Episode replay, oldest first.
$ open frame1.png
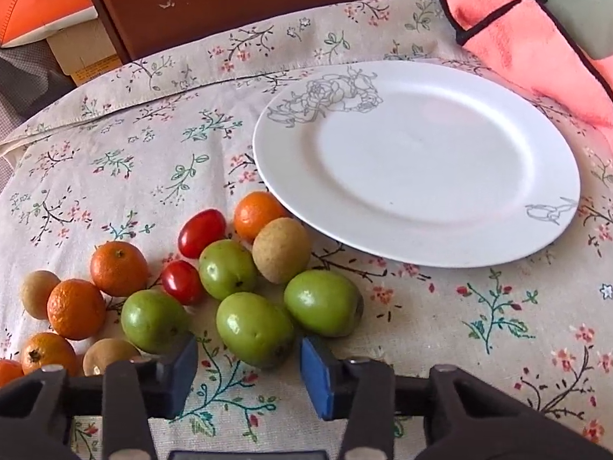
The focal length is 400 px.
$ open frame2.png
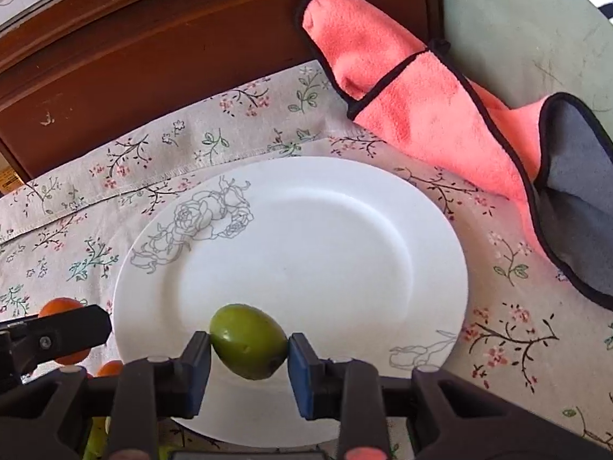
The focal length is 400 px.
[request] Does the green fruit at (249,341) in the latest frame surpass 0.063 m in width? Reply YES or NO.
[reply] NO
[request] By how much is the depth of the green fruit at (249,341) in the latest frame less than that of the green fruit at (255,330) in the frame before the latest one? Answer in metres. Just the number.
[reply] 0.021
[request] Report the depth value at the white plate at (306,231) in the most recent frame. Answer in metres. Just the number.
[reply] 0.252
